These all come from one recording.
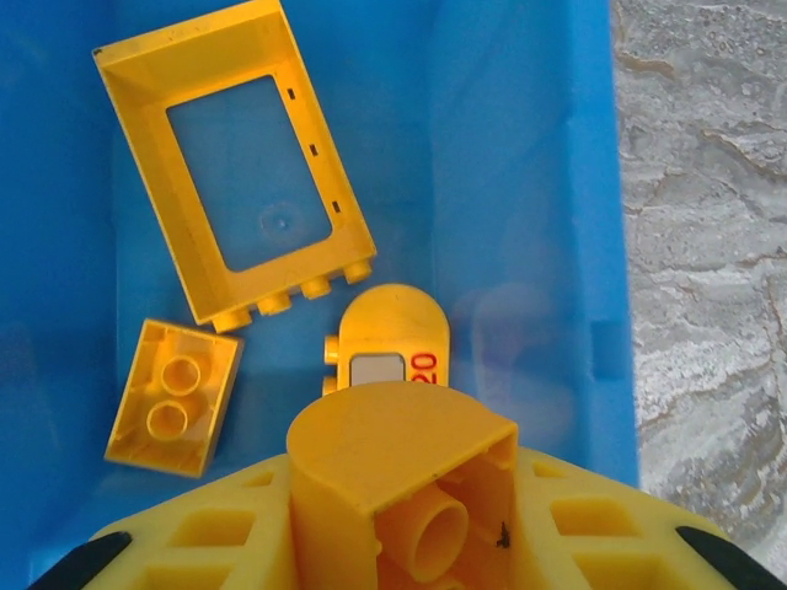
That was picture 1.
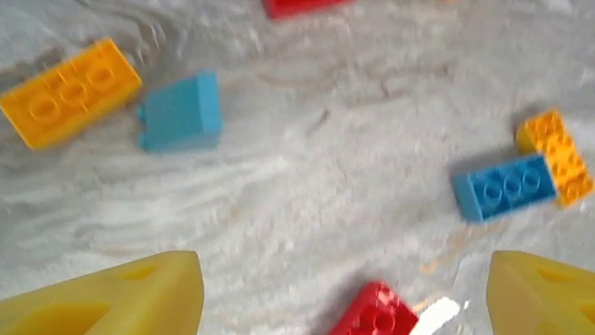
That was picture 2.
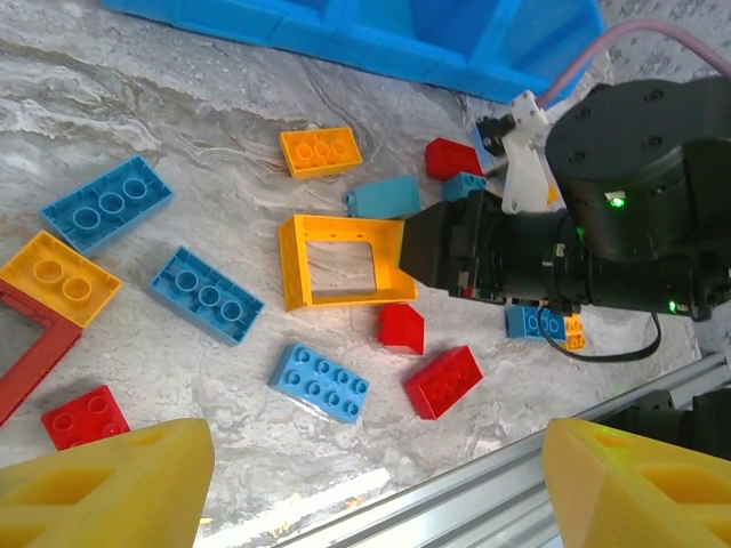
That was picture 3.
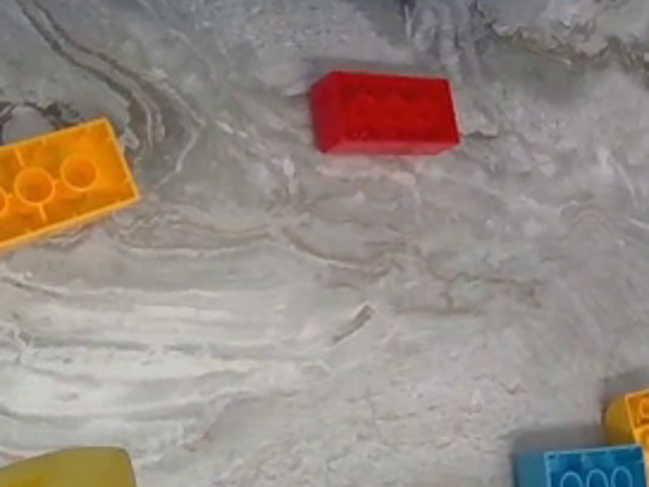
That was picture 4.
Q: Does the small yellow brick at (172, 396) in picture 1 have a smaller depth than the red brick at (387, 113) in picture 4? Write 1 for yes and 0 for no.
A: 1
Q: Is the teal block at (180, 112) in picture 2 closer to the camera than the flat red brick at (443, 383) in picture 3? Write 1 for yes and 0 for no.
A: 1
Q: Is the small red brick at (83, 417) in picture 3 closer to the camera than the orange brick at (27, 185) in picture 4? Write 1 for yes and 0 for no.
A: 1
